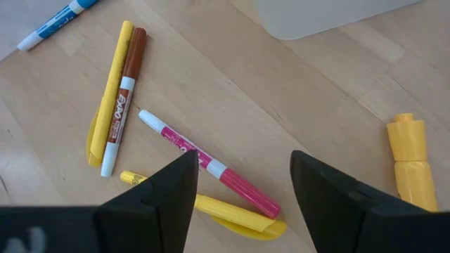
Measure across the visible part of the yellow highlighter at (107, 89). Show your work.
Actual span ≈ 13.7 cm
Opposite edges: (90, 165), (124, 21)
Span in the image = √((124 − 90)² + (165 − 21)²) = 148 px
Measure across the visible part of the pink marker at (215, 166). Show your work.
Actual span ≈ 13.7 cm
Opposite edges: (140, 112), (279, 213)
Span in the image = √((279 − 140)² + (213 − 112)²) = 172 px
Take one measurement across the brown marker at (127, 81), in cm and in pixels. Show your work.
Actual span ≈ 13.6 cm
Opposite edges: (106, 176), (140, 28)
Span in the image = √((140 − 106)² + (176 − 28)²) = 152 px
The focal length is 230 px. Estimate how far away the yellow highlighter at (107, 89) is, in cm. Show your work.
Distance from the camera = focal length × actual span ÷ span in the image = 230 × 13.7 ÷ 148 = 21.3 cm
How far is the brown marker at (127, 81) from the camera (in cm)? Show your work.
Distance from the camera = focal length × actual span ÷ span in the image = 230 × 13.6 ÷ 152 = 20.6 cm
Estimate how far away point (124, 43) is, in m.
0.210
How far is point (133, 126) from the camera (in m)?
0.202
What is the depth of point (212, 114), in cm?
18.3
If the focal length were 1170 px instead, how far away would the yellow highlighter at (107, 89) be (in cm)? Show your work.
Distance from the camera = focal length × actual span ÷ span in the image = 1170 × 13.7 ÷ 148 = 108.3 cm
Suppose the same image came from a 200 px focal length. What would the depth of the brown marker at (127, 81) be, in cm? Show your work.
Distance from the camera = focal length × actual span ÷ span in the image = 200 × 13.6 ÷ 152 = 17.9 cm
